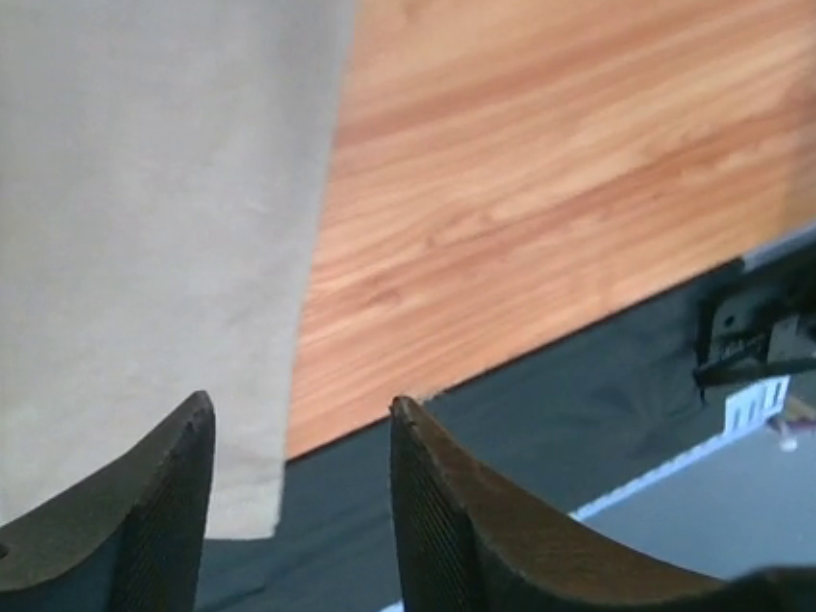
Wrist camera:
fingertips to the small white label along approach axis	16 centimeters
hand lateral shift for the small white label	right 26 centimeters
